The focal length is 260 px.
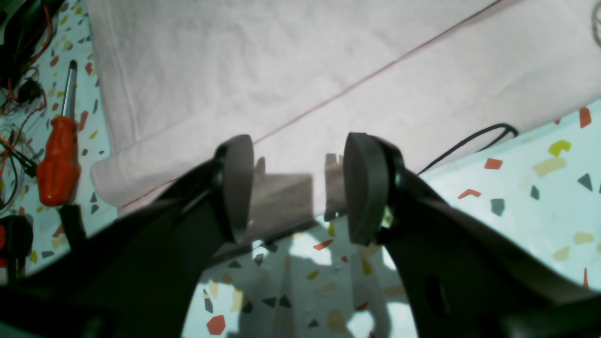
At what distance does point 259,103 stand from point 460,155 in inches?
5.59

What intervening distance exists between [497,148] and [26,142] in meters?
0.416

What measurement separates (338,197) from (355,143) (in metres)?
0.081

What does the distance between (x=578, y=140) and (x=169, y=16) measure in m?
0.331

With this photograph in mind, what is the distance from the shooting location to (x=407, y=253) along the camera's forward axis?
8.0 centimetres

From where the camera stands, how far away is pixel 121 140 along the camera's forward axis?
0.221 m

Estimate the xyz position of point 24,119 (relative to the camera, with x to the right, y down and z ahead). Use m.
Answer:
(-0.301, -0.055, 0.267)

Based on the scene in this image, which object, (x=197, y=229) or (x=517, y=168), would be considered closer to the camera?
(x=197, y=229)

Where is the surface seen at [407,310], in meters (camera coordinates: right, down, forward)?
(0.060, 0.082, 0.150)

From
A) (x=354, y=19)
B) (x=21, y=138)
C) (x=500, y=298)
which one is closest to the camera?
(x=500, y=298)

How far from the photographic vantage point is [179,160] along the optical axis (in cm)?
19.0

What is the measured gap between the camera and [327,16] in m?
0.203

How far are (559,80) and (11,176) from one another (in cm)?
46.6

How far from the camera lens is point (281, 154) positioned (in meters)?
0.190

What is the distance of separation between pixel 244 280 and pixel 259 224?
0.042m

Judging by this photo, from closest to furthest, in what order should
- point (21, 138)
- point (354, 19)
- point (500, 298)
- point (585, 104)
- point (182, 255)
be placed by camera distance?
point (500, 298) < point (182, 255) < point (585, 104) < point (354, 19) < point (21, 138)

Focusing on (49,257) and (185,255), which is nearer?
(185,255)

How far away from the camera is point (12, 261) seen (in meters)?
0.217

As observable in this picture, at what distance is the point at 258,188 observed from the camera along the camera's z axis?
19.1 centimetres

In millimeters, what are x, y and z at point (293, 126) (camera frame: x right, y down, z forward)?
(-9, -34, 190)

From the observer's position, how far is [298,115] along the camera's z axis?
19.0 centimetres

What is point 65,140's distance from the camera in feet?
0.721

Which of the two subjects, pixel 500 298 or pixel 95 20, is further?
pixel 95 20
